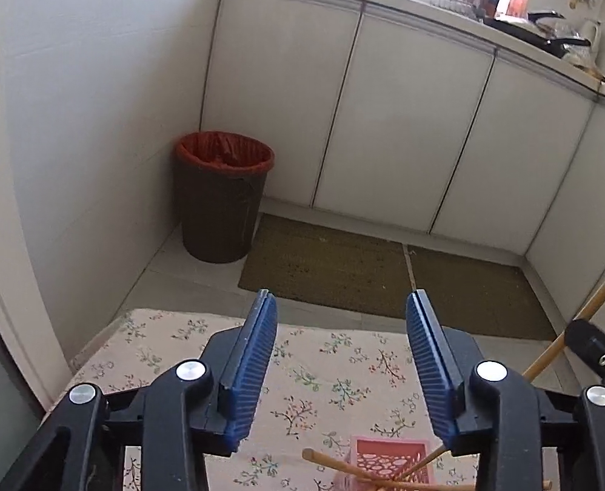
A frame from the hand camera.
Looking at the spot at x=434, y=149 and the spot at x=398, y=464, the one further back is the spot at x=434, y=149.
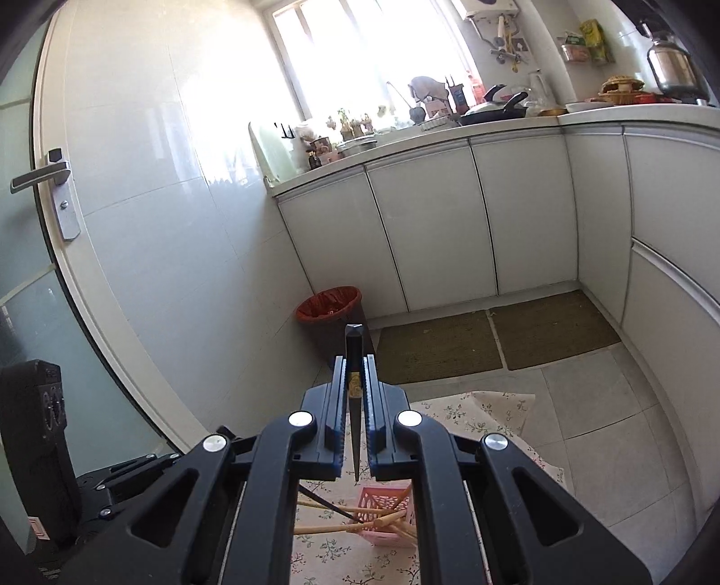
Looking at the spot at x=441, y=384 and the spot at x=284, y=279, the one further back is the spot at x=284, y=279.
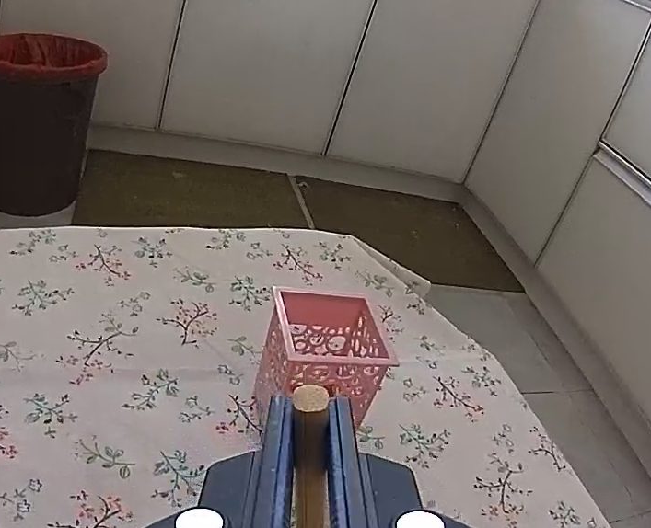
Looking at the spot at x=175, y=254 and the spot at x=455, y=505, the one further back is the spot at x=175, y=254.
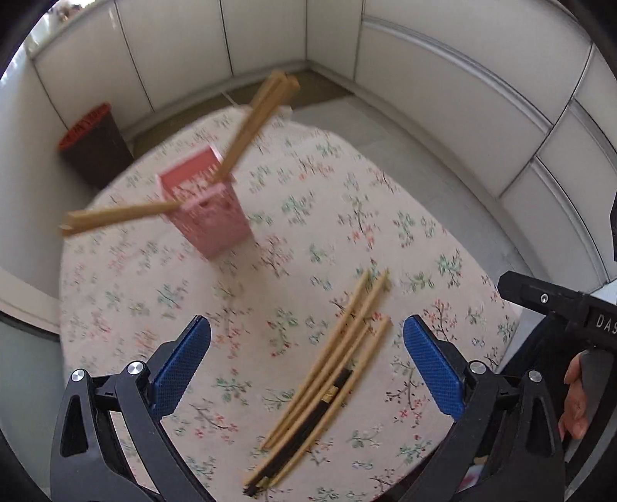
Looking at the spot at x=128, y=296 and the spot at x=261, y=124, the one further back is the spot at x=128, y=296.
